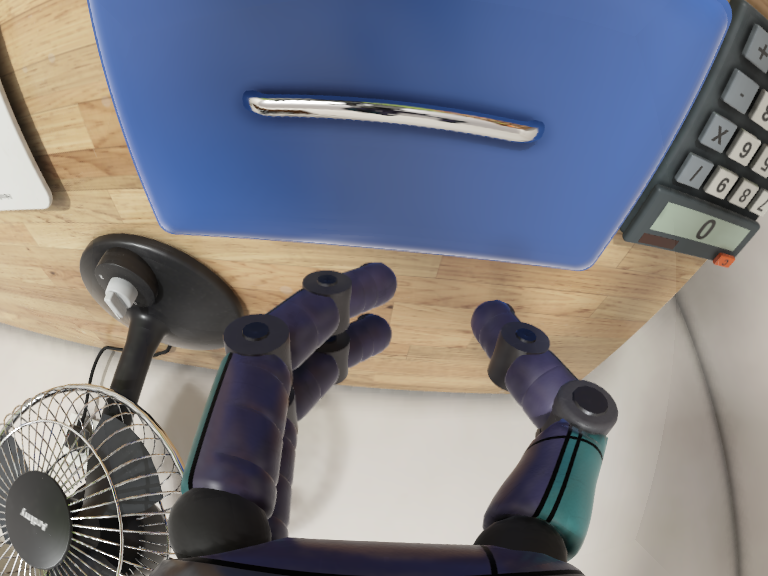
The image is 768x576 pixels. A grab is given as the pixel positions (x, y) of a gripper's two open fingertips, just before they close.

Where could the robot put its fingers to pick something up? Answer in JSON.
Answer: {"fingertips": [[390, 143], [400, 67]]}

